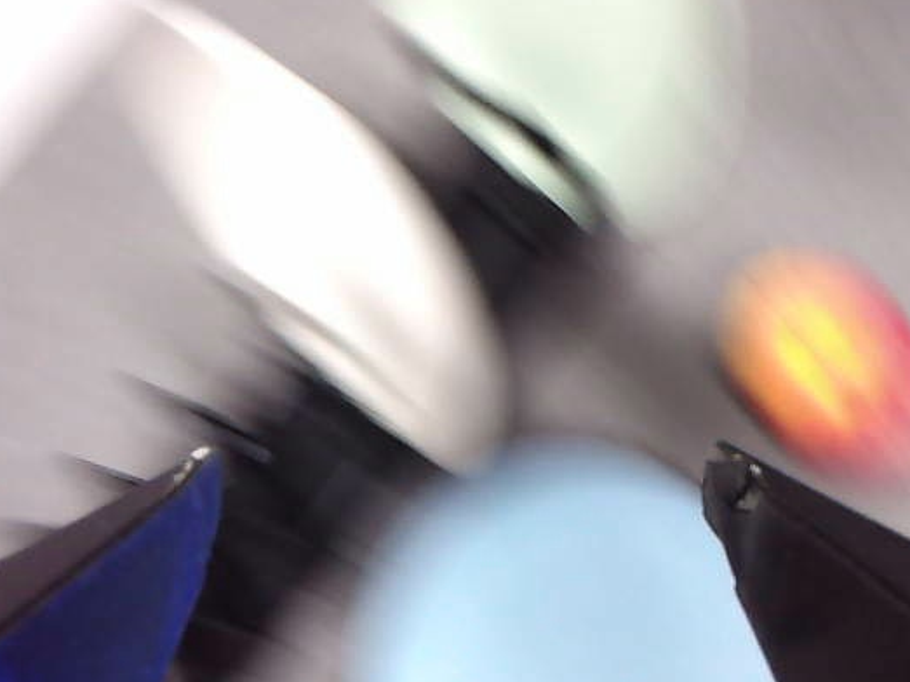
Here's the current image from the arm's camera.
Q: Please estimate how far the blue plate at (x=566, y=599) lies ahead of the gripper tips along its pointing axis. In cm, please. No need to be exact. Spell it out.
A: Seventeen centimetres.
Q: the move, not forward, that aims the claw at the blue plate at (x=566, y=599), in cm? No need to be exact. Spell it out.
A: Right: five centimetres and down: seventeen centimetres.
